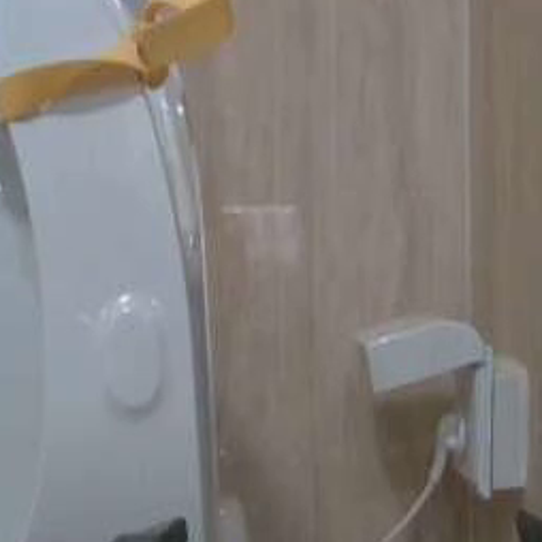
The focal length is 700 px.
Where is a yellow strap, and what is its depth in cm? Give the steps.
Pixel: (186, 22)
Edge pixels: (5, 123), (228, 3)
Size in the image = sqrt((228 - 5)**2 + (123 - 3)**2) = 253 px
Actual size ~ 13.3 cm
Depth = focal length * actual size / size in the image = 700 * 13.3 / 253 = 36.8 cm
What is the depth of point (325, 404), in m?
0.759
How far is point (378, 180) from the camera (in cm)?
77.9
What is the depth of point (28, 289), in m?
0.461
